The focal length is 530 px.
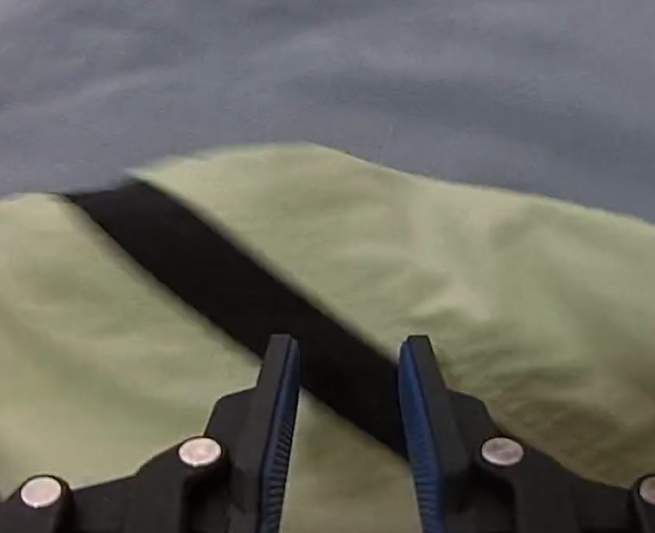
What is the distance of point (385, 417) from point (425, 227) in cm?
5.4

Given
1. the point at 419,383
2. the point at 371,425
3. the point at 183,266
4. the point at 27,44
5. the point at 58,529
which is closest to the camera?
the point at 58,529

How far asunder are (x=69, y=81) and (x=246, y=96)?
0.167m

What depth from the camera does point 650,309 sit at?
113 mm

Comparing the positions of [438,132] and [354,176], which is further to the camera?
[438,132]

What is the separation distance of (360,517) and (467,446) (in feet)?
0.174

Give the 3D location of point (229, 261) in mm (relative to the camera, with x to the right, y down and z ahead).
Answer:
(-29, -1, 153)

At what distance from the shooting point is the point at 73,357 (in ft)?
0.501

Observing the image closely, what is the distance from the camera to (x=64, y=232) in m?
0.169

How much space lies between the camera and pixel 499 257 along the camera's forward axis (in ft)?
0.442

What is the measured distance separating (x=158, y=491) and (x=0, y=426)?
117 millimetres

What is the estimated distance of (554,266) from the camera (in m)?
0.128

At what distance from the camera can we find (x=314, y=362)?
0.454ft

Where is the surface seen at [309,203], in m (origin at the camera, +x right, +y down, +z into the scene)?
(-0.005, -0.018, 0.156)

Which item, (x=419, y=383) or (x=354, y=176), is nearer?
(x=419, y=383)

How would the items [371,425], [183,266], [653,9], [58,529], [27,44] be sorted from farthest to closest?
[27,44]
[653,9]
[183,266]
[371,425]
[58,529]

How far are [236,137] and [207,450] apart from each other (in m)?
0.196

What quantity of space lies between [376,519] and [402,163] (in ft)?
0.468

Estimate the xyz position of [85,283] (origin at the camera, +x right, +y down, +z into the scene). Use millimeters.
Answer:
(-79, 7, 161)

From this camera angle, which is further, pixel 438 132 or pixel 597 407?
pixel 438 132

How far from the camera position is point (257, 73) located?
271 mm

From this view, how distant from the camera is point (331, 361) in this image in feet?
0.451

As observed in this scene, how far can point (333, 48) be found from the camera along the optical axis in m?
0.263
